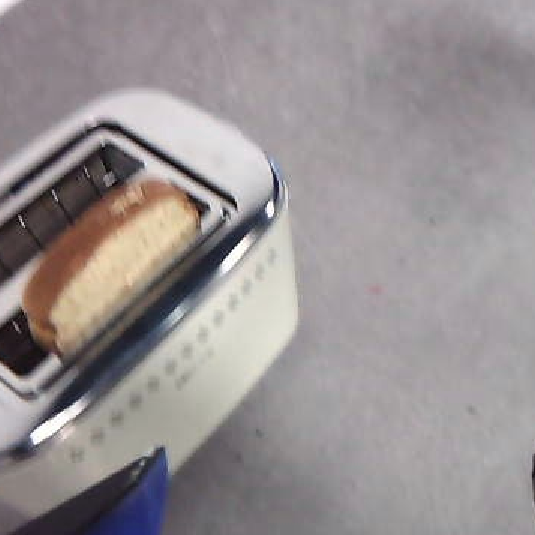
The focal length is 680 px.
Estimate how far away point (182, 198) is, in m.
0.356
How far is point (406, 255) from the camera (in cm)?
60.4
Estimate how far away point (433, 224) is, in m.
0.621
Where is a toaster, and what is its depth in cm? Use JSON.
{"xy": [198, 358], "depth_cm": 41.4}
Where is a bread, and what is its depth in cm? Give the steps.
Pixel: (108, 260)
Endpoints: (31, 330), (181, 190)
Size in pixels = sqrt((181 - 31)^2 + (330 - 190)^2) = 205 px
Real size ≈ 10.1 cm
Depth = focal length * real size / size in pixels = 680 * 10.1 / 205 = 33.5 cm
